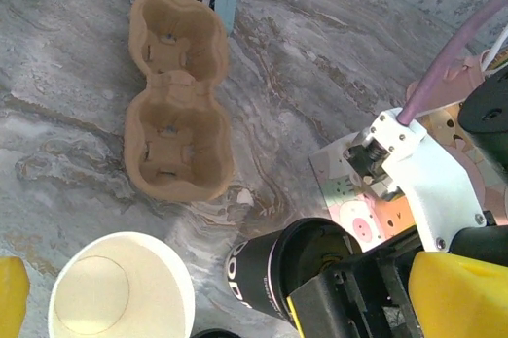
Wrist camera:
Operator: Please estimate how far the brown pulp cup carrier at 177,127 lies ahead of the gripper tips along its pointing axis.
1: 286 millimetres
2: 144 millimetres
Robot: 1
Operator: What lateral offset separates the brown pulp cup carrier at 177,127 from the gripper's fingertips?
1: left: 39 millimetres
2: right: 39 millimetres
Robot: 1
